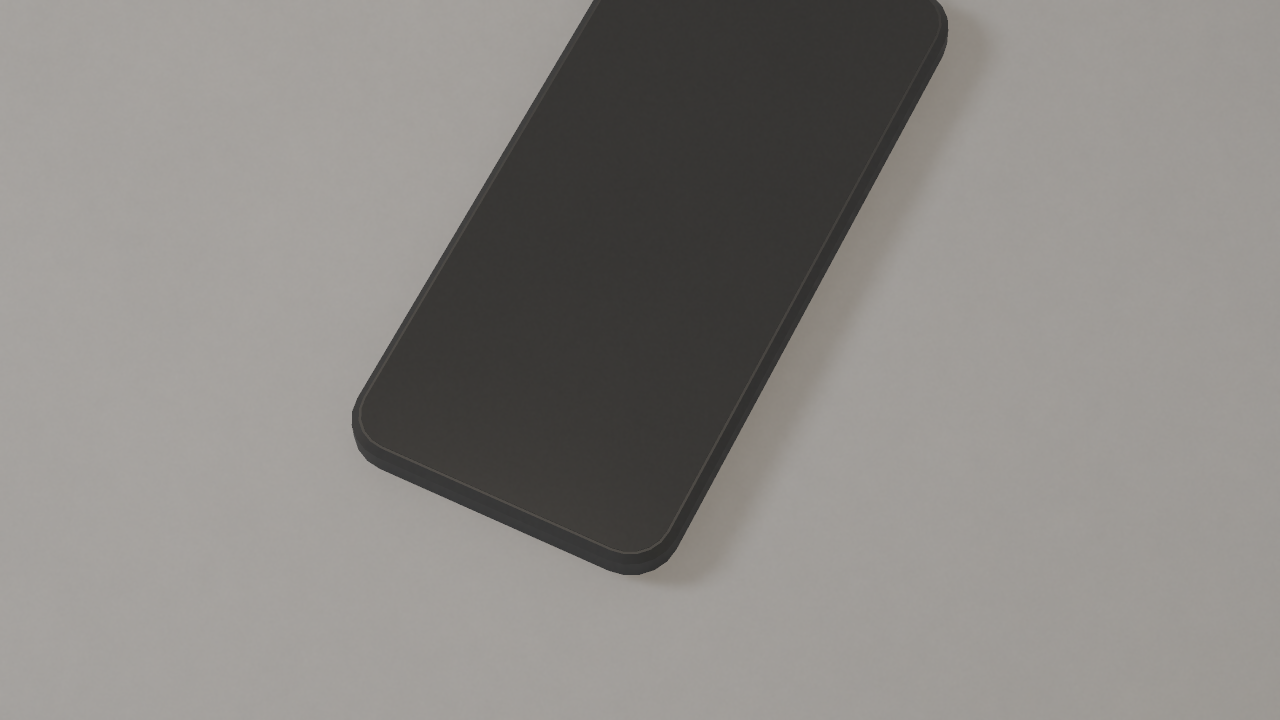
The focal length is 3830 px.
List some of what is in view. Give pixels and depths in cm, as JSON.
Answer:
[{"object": "phone", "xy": [643, 263], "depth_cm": 77.2}]

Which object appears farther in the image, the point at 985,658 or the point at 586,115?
the point at 586,115

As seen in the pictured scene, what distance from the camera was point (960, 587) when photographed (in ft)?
2.45

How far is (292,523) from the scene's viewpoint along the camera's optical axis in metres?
0.76

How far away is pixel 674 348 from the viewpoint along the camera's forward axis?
2.502 ft

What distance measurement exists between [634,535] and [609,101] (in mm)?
99

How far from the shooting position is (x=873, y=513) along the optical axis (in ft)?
2.47

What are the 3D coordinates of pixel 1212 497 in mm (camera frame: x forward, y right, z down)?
(754, 113, 27)

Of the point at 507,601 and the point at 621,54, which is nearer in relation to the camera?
the point at 507,601

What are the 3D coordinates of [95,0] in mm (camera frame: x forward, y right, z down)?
(814, -116, -76)

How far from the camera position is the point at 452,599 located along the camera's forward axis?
2.451 feet

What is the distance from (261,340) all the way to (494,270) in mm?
49

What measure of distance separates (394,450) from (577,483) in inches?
1.45

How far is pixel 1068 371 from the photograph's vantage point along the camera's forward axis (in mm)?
767

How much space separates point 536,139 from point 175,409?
0.303ft

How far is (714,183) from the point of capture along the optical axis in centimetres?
78.0

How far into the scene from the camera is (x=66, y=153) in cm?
79.6
